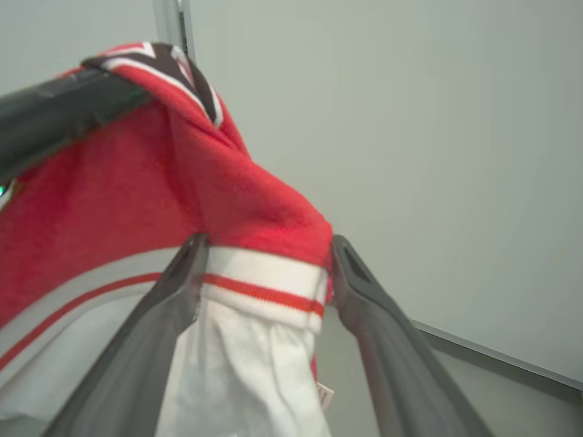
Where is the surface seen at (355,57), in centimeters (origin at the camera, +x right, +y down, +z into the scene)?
(11.3, -28.7, 54.3)

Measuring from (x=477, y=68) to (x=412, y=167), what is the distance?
17.8cm

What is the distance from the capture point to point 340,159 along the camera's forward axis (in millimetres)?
641

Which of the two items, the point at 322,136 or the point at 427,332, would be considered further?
the point at 427,332

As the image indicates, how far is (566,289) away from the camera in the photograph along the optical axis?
0.54 m

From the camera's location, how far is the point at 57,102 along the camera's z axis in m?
0.07

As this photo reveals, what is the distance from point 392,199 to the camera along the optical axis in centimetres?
62.4

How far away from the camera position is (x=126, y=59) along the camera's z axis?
8.4 cm

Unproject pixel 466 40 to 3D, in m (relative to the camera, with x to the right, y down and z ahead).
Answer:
(0.260, -0.266, 0.468)

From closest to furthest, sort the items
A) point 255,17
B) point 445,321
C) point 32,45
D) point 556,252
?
point 32,45
point 556,252
point 255,17
point 445,321

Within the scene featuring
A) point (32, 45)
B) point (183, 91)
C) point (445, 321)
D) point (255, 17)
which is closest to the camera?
point (183, 91)

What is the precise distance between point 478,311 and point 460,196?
0.24 m

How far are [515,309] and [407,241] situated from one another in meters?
0.22

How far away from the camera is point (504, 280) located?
1.921 feet

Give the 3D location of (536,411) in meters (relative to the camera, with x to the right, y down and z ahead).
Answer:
(0.473, 0.373, 0.608)

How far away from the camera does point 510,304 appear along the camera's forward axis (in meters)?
0.60

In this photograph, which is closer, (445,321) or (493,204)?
(493,204)

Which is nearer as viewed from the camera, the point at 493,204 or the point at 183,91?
the point at 183,91

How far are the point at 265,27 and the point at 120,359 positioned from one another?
0.67 meters

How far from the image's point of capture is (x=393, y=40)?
1.666 ft

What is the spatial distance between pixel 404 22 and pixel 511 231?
1.287ft

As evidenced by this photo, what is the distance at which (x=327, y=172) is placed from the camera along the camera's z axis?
668 mm

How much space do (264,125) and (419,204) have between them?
37.1 centimetres
